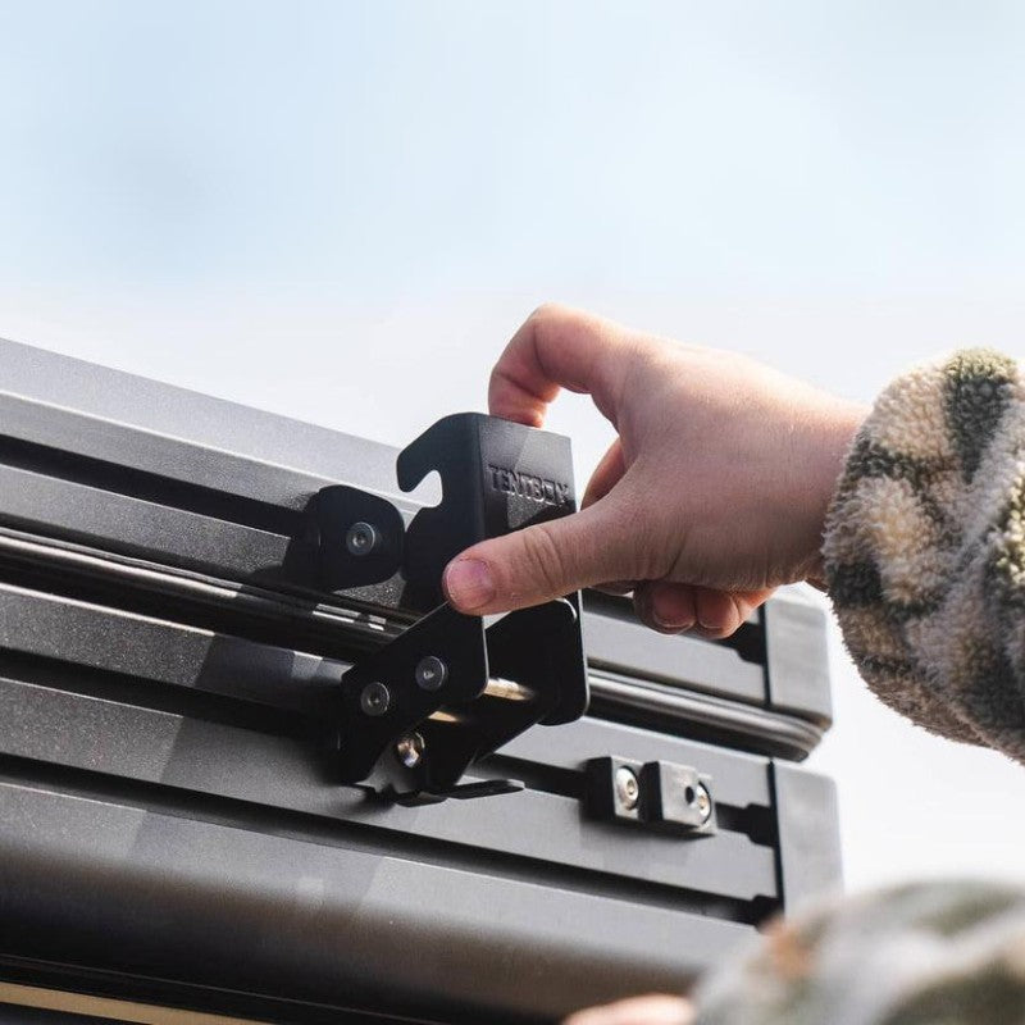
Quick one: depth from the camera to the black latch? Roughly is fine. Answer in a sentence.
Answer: From the viewpoint of this photo, the black latch is 762 millimetres away.
